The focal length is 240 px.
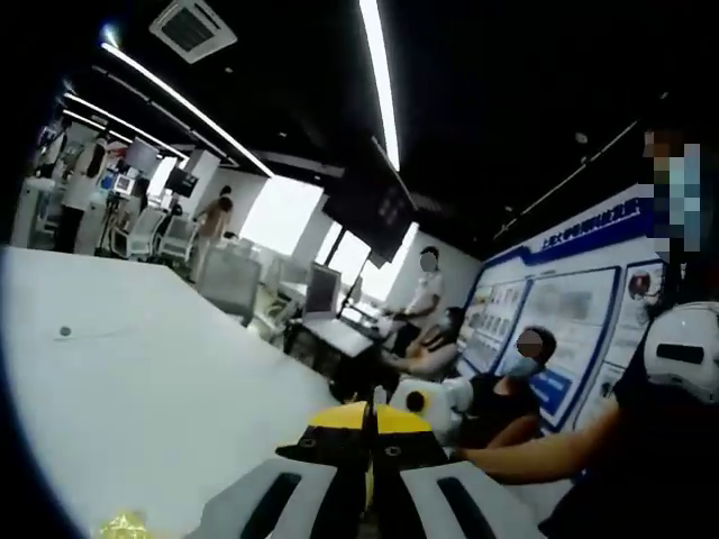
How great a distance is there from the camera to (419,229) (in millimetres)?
4700

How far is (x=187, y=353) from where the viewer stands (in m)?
0.467

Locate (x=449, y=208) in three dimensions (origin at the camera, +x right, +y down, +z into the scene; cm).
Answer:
(129.4, -140.6, 361.4)

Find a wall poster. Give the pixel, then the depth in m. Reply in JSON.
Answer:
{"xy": [562, 326], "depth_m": 1.309}

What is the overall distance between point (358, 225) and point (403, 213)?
353 mm

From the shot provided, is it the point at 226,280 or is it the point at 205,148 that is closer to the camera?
the point at 226,280

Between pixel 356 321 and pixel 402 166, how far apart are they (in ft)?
7.607

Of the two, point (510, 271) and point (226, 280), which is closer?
point (226, 280)

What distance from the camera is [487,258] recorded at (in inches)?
167.76

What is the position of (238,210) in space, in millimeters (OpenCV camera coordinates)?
(-3143, -1957, 4746)

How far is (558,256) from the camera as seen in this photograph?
1.683 meters

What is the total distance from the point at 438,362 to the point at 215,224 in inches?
130.84

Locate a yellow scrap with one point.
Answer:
(124,524)

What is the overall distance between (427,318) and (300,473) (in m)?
2.379

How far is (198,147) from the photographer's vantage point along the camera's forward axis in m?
3.968

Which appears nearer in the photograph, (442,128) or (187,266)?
(442,128)

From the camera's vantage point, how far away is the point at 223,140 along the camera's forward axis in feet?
11.986

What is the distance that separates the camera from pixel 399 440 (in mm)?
72

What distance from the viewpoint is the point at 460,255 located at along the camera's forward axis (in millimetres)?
4525
